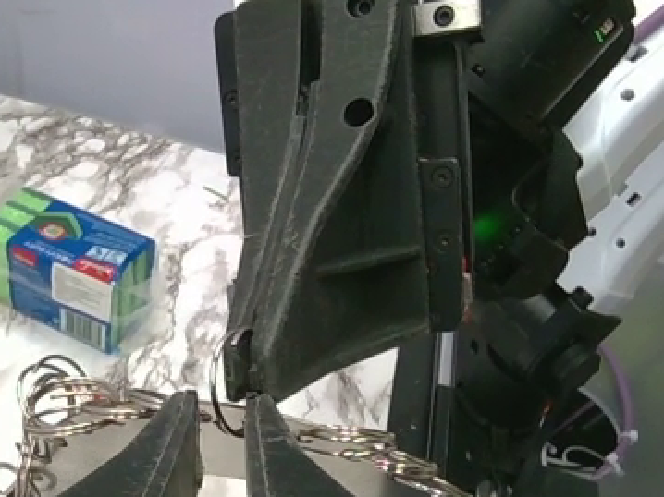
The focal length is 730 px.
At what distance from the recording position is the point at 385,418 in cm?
55.8

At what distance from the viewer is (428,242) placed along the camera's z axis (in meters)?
0.211

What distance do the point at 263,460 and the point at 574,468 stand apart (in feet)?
1.707

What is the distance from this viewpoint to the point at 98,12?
2.450 feet

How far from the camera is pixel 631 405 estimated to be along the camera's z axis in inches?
24.52

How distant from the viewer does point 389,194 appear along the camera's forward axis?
203 millimetres

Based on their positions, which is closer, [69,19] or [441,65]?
[441,65]

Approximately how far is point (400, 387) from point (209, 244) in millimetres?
216

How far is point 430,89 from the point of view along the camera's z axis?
221 mm

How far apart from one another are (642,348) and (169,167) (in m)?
0.485

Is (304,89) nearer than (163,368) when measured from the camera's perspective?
Yes

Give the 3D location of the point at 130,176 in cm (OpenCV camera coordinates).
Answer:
(-20.1, -7.2, 71.3)

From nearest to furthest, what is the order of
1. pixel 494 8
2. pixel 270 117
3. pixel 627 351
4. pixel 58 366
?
pixel 270 117 → pixel 494 8 → pixel 58 366 → pixel 627 351

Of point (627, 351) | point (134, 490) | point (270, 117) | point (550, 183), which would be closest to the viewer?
point (134, 490)

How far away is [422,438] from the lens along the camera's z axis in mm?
557

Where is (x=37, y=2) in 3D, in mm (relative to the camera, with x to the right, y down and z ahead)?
(-307, -257, 750)

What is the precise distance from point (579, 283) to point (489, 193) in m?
0.177

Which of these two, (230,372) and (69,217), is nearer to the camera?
(230,372)

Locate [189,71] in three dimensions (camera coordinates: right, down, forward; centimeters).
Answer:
(-15.1, -18.6, 77.1)

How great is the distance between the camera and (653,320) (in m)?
0.722

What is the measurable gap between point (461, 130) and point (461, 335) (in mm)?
429

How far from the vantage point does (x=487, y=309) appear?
1.686ft

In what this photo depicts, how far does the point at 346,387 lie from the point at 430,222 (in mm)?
380
